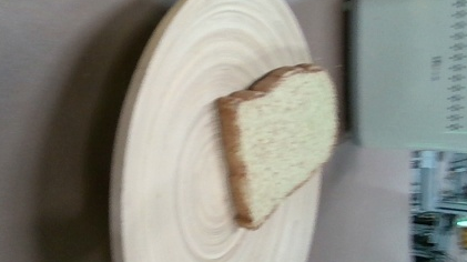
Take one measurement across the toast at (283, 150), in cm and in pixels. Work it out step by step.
Real span ≈ 11.1 cm
Endpoints: (269, 71), (291, 194)
Span in the image = sqrt((291 - 269)^2 + (194 - 71)^2) = 125 px
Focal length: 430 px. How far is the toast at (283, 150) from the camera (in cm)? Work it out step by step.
Depth = focal length * real span / span in the image = 430 * 11.1 / 125 = 38.2 cm
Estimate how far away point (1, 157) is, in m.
0.202
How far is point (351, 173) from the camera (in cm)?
71.6
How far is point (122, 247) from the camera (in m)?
0.217
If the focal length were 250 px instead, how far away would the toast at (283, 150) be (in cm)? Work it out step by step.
Depth = focal length * real span / span in the image = 250 * 11.1 / 125 = 22.2 cm
